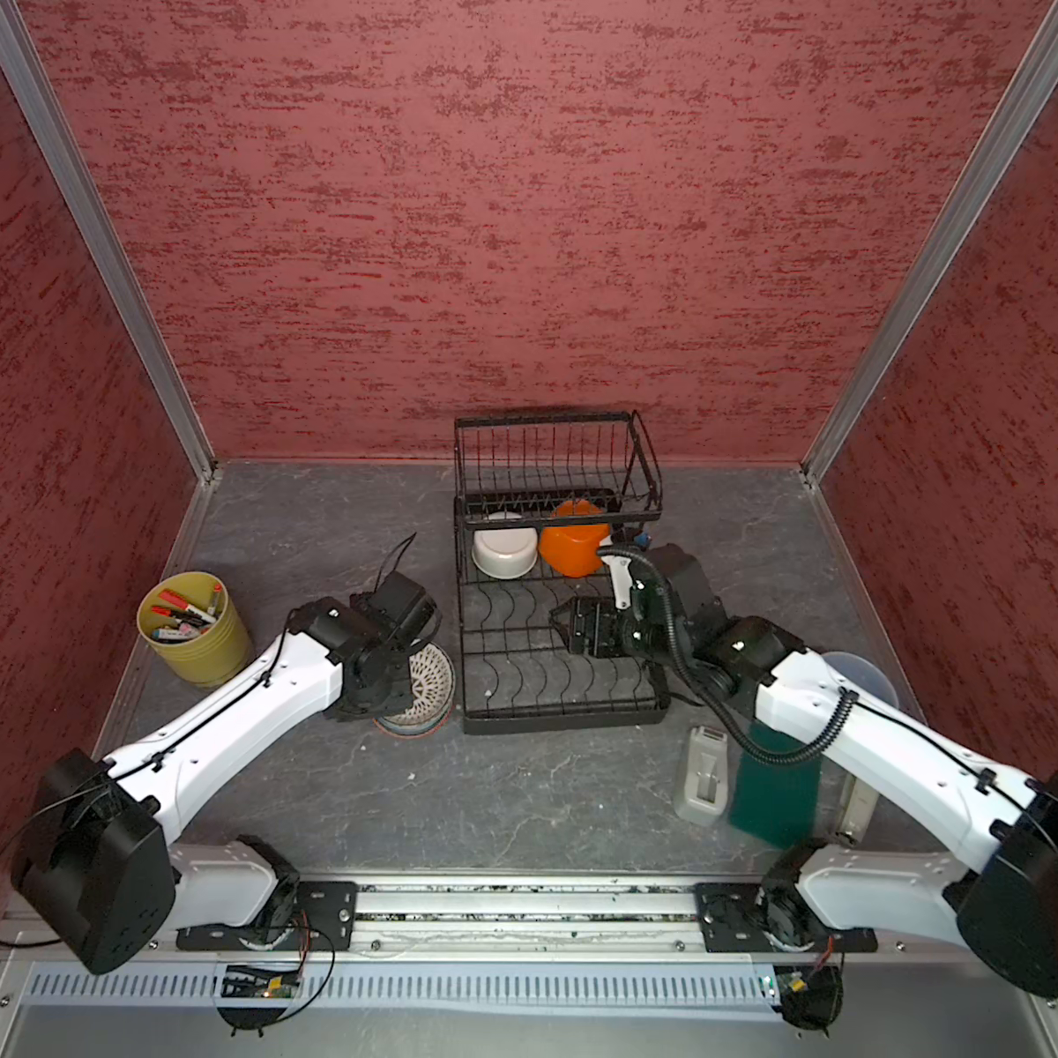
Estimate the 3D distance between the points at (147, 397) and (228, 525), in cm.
25.2
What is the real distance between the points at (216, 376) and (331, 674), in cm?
77.5
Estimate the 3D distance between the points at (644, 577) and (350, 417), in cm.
74.3
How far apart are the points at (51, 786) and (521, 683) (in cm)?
62.0
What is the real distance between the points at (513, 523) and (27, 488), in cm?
60.5
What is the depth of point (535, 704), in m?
0.91
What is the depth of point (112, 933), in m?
0.41
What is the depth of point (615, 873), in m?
0.79
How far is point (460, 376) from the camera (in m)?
1.11
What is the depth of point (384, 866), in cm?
79.2
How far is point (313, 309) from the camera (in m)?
1.01
